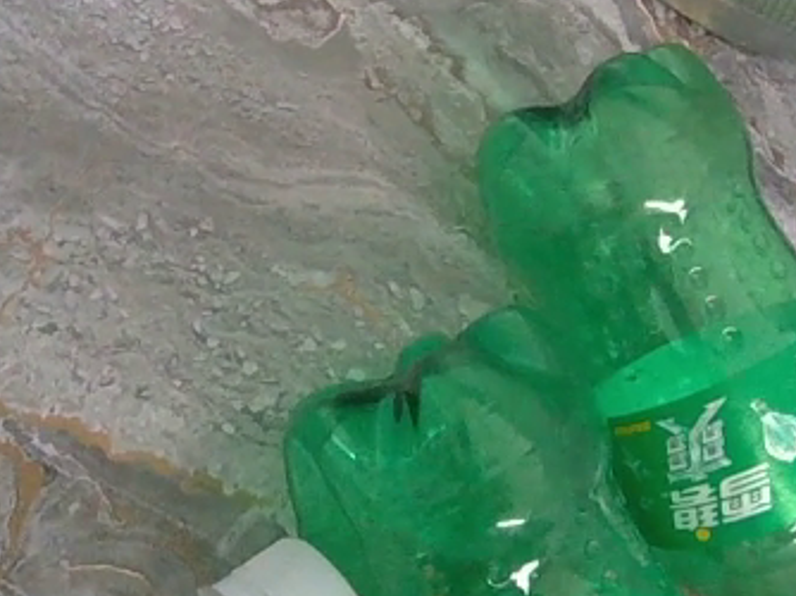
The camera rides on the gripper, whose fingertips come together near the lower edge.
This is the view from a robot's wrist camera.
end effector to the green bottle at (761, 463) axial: 7.7 centimeters
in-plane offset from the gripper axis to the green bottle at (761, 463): Right 6.9 centimeters and down 4.9 centimeters
